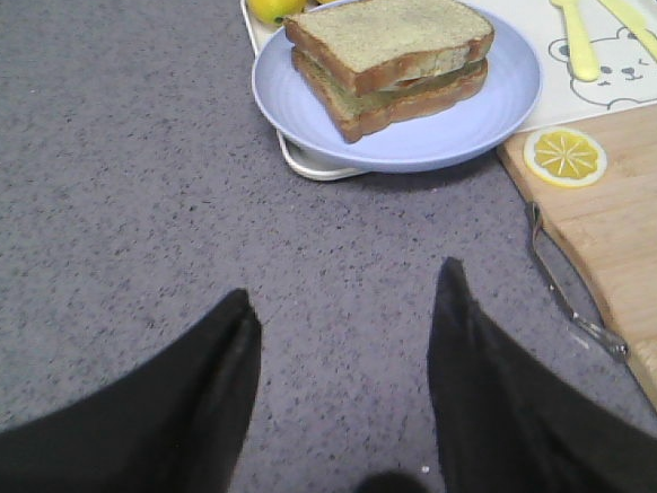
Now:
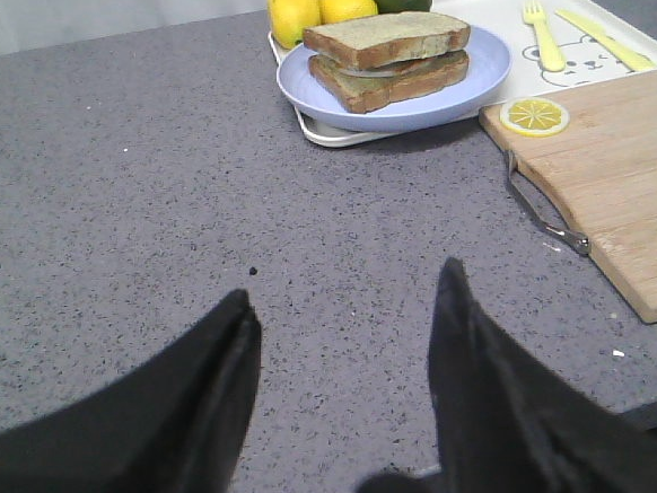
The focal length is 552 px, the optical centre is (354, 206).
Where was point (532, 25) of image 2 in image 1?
[560, 8]
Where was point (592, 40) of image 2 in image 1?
[630, 35]
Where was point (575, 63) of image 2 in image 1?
[610, 70]
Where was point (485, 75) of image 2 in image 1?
[507, 88]
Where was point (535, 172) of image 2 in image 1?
[565, 240]
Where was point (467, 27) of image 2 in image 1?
[491, 32]
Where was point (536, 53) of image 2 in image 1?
[565, 51]
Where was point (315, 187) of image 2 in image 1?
[299, 239]
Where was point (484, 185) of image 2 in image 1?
[502, 247]
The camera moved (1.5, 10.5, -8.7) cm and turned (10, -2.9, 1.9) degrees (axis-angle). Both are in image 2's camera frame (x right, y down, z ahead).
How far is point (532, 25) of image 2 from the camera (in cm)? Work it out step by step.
In image 1: (560, 8)
Lens distortion: small
Without the rotation = (560, 8) rotated by (-10, 2.9, -1.9) degrees = (577, 102)
Shift in y = 102 - 25 = 77 px
Pixels from centre = 102 - 206 = -104 px
Depth = (focal length * move down - pixels from centre * move ahead) / shift = (552 * 10.5 - (-104) * (-8.7)) / 77 = (5796 - 904.8) / 77 = 4891.2 / 77 = 63.5 cm
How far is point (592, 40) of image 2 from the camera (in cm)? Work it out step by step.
In image 1: (630, 35)
Lens distortion: small
Without the rotation = (630, 35) rotated by (-10, 2.9, -1.9) degrees = (650, 124)
Shift in y = 124 - 40 = 84 px
Pixels from centre = 124 - 206 = -82 px
Depth = (focal length * move down - pixels from centre * move ahead) / shift = (552 * 10.5 - (-82) * (-8.7)) / 84 = (5796 - 713.4) / 84 = 5082.6 / 84 = 60.5 cm
